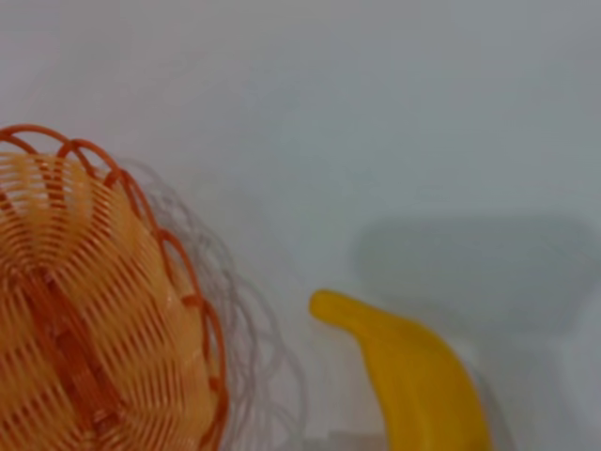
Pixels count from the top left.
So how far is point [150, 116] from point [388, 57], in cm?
12.7 cm
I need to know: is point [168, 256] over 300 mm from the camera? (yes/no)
no
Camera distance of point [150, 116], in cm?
29.3 cm
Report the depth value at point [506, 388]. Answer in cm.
22.8 cm
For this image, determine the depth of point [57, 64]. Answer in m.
0.311 m
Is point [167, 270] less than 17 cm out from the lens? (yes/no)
no
